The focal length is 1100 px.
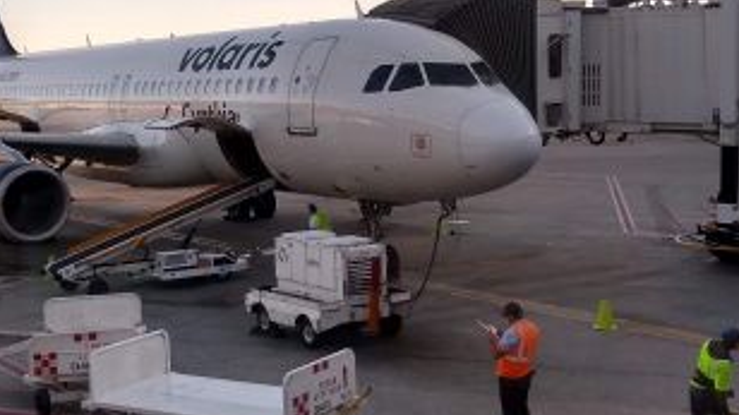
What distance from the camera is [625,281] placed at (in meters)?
21.4

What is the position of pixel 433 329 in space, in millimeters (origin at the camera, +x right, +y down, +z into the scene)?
(985, 1914, 17432)

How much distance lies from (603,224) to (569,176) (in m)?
14.7

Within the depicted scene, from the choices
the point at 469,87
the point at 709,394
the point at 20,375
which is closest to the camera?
the point at 709,394

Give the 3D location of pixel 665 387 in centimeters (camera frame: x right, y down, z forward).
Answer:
(371, 225, 1417)

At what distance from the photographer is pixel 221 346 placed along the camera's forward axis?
16.1m

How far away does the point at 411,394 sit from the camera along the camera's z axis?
1385 cm

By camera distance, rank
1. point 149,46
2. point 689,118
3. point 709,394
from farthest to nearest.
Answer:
point 149,46 → point 689,118 → point 709,394

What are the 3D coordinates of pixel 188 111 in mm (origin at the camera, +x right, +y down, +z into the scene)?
(-4069, -2154, 24319)

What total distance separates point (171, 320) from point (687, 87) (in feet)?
37.5

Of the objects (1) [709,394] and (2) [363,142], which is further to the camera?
(2) [363,142]

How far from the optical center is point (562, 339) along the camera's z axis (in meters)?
16.9

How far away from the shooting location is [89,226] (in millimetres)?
30034

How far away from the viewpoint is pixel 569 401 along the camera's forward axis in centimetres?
1360

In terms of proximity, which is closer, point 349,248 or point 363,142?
point 349,248

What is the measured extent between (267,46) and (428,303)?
6745 millimetres

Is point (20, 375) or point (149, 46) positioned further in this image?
point (149, 46)

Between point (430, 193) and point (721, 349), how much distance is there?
825 centimetres

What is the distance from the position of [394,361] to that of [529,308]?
14.2ft

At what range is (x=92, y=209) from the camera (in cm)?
3404

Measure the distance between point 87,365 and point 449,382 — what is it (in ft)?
15.2

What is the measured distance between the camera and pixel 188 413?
11.3 m

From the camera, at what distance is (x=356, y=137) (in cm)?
1936
